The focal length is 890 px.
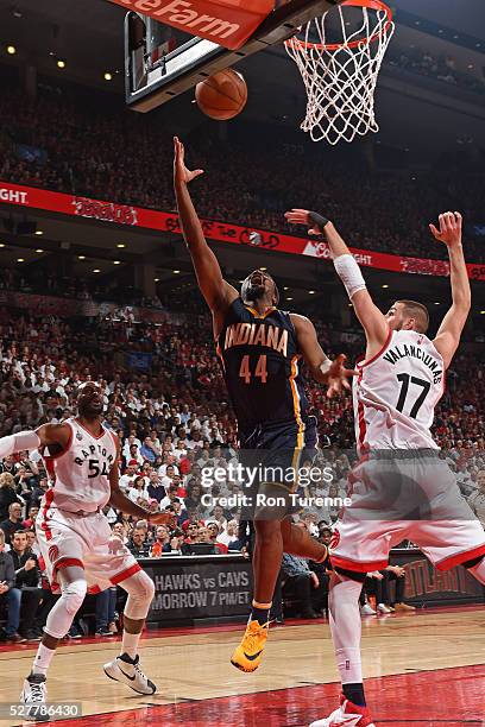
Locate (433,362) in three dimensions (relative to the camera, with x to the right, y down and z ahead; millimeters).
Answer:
(958, -3, 4488)

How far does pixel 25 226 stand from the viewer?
72.6 ft

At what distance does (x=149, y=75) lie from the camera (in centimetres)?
576

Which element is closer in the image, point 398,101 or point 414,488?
point 414,488

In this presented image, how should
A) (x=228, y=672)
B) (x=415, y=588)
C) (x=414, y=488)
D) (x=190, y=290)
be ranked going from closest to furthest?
(x=414, y=488), (x=228, y=672), (x=415, y=588), (x=190, y=290)

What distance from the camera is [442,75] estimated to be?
27203 mm

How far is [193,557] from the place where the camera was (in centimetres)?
1102

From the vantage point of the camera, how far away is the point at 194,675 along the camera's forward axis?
6.46 m

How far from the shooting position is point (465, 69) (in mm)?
28156

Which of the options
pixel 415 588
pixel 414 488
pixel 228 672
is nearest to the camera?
pixel 414 488

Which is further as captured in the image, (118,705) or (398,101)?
(398,101)

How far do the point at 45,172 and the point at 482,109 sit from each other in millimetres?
14871

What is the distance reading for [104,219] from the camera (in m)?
21.3

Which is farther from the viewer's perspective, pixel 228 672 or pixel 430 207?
pixel 430 207

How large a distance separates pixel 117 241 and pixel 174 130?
226 inches

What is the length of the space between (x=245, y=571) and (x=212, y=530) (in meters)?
0.92

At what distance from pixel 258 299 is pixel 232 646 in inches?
176

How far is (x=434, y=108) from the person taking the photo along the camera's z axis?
2816 cm

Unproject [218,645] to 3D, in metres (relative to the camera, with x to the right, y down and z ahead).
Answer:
(-0.23, 2.72, 8.62)

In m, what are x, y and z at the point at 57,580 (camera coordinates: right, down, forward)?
(-1.14, 1.34, 5.53)

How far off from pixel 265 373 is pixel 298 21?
2.00m

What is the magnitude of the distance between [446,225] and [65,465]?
2779 mm

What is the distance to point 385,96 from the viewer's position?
27219 millimetres
